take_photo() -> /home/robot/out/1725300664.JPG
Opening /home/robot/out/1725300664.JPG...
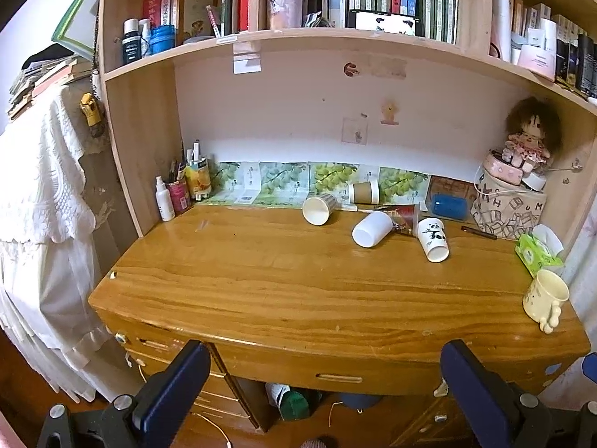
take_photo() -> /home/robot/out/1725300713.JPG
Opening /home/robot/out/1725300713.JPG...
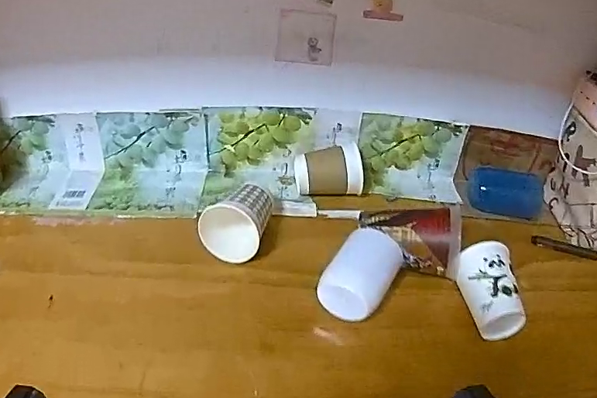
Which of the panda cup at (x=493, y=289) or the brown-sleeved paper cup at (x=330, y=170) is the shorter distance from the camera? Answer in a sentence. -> Looking at the panda cup at (x=493, y=289) and the brown-sleeved paper cup at (x=330, y=170), the camera sits closer to the panda cup.
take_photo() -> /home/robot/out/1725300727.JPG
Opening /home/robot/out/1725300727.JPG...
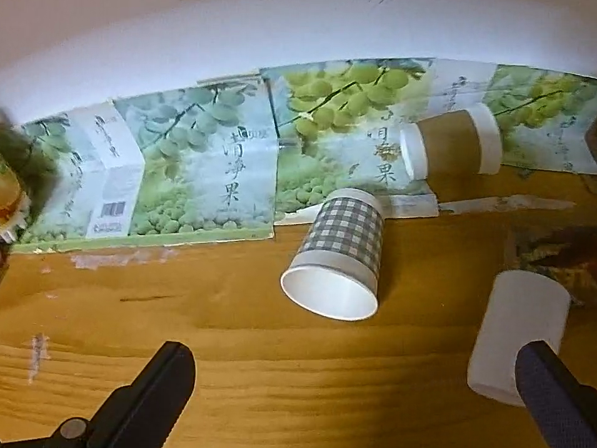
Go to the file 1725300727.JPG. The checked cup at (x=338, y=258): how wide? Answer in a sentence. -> The width across the checked cup at (x=338, y=258) works out to 5.9 cm.
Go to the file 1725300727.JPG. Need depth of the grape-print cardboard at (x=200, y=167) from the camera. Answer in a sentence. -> The distance from the camera to the grape-print cardboard at (x=200, y=167) comes out to 37.0 cm.
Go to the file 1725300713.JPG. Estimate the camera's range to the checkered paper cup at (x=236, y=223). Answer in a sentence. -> The checkered paper cup at (x=236, y=223) sits 50.7 cm from the camera.
